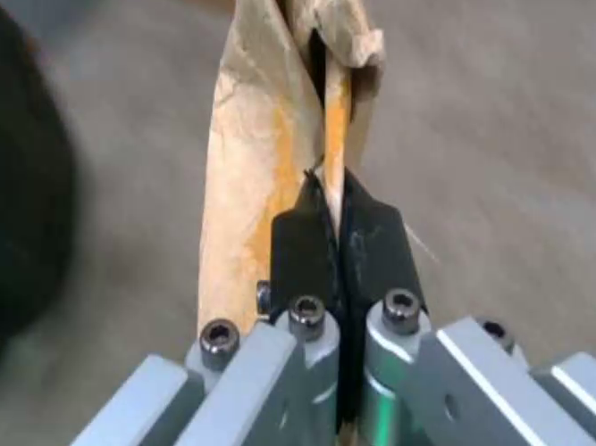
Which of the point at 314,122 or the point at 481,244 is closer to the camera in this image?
the point at 314,122

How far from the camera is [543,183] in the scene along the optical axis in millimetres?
511

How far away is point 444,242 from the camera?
1.634 ft

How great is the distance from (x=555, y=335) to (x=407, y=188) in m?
0.192

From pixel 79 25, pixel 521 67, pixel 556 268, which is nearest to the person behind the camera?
pixel 556 268

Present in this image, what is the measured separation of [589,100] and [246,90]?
0.552m

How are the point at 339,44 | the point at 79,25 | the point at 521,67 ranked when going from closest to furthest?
the point at 339,44, the point at 521,67, the point at 79,25

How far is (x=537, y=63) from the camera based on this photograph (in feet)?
1.921

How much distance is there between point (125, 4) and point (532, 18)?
26.05 inches

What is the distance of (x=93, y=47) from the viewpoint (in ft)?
2.374

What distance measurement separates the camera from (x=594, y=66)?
1.869 feet

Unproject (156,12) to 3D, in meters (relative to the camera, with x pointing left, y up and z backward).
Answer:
(0.246, 0.276, -0.736)

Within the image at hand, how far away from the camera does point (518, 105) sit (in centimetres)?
56.2

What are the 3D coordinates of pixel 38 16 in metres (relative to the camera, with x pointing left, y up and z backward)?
(0.417, 0.250, -0.673)

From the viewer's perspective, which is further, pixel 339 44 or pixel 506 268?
pixel 506 268

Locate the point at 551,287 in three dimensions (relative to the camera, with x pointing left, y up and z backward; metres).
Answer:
(-0.265, -0.051, -0.462)

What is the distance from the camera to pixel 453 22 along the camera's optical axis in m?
0.637

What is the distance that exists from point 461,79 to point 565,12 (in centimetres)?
17.5

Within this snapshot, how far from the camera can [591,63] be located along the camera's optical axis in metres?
0.572

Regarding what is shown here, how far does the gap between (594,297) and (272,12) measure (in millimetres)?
456

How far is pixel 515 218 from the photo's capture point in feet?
1.636

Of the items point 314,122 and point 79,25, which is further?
point 79,25

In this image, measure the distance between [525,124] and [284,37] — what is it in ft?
1.652
